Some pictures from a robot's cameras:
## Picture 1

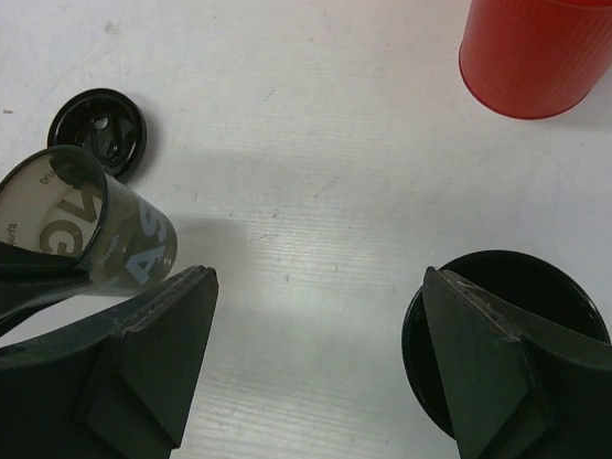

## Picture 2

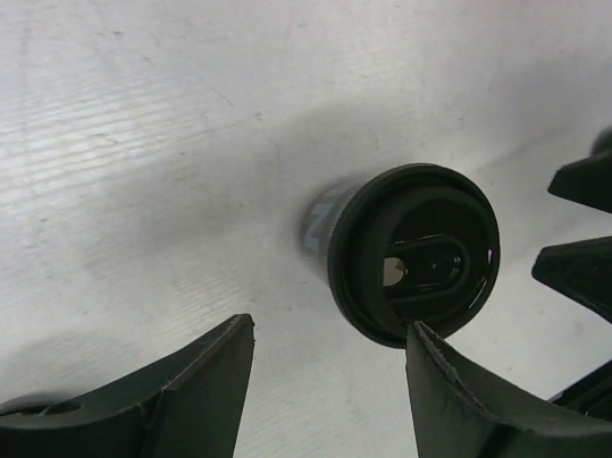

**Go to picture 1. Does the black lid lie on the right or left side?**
left

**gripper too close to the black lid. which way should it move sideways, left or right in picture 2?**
left

